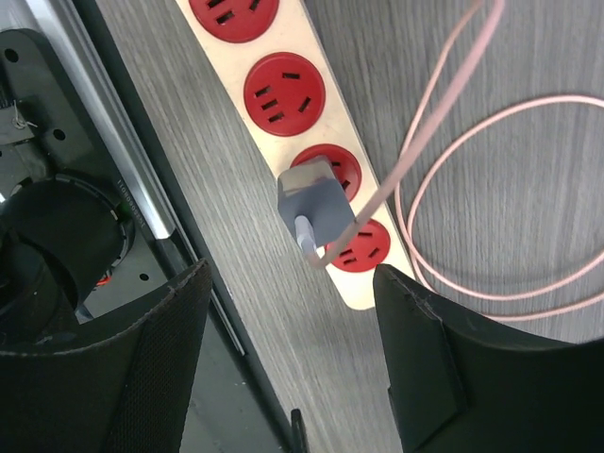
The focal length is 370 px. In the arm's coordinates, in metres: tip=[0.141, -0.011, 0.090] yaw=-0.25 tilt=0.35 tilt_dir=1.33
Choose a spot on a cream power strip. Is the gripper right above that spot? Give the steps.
Cream power strip: pixel (260, 44)
Where the gripper would land: (296, 188)
Gap right in the picture ≈ -0.015 m
Gap up in the picture ≈ 0.080 m
Picture right, in the arm's axes = (cos(yaw), sin(yaw)) = (cos(-0.25), sin(-0.25)) = (0.969, -0.247)
Picture up, in the arm's axes = (-sin(yaw), cos(yaw)) = (0.247, 0.969)
Move = gap right · picture right + gap up · picture up = -0.015 · (0.969, -0.247) + 0.080 · (0.247, 0.969) = (0.005, 0.081) m
New position = tip + move = (0.141, -0.011) + (0.005, 0.081) = (0.146, 0.070) m
Length of the move = √(0.005² + 0.081²) = 0.081 m
Lined up (within 0.02 m)? 0.081 ≥ 0.02, so no
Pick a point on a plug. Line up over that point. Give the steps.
Plug: pixel (313, 198)
Where the gripper would land: (296, 188)
Gap right in the picture ≈ 0.007 m
Gap up in the picture ≈ 0.026 m (as if seen from straight overhead; perspective puts the point's pixel below the landing spot)
Picture right, in the arm's axes = (cos(yaw), sin(yaw)) = (cos(-0.25), sin(-0.25)) = (0.969, -0.247)
Picture up, in the arm's axes = (-sin(yaw), cos(yaw)) = (0.247, 0.969)
Move = gap right · picture right + gap up · picture up = 0.007 · (0.969, -0.247) + 0.026 · (0.247, 0.969) = (0.013, 0.023) m
New position = tip + move = (0.141, -0.011) + (0.013, 0.023) = (0.154, 0.012) m
Length of the move = √(0.013² + 0.023²) = 0.026 m
Lined up before moving (within 0.02 m)? 0.026 ≥ 0.02, so no
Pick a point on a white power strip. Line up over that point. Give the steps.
White power strip: pixel (290, 33)
Where the gripper would land: (296, 188)
Gap right in the picture ≈ -0.003 m
Gap up in the picture ≈ 0.084 m
Picture right, in the arm's axes = (cos(yaw), sin(yaw)) = (cos(-0.25), sin(-0.25)) = (0.969, -0.247)
Picture up, in the arm's axes = (-sin(yaw), cos(yaw)) = (0.247, 0.969)
Move = gap right · picture right + gap up · picture up = -0.003 · (0.969, -0.247) + 0.084 · (0.247, 0.969) = (0.018, 0.082) m
New position = tip + move = (0.141, -0.011) + (0.018, 0.082) = (0.159, 0.071) m
Length of the move = √(0.018² + 0.082²) = 0.084 m
Lined up before moving (within 0.02 m)? 0.084 ≥ 0.02, so no
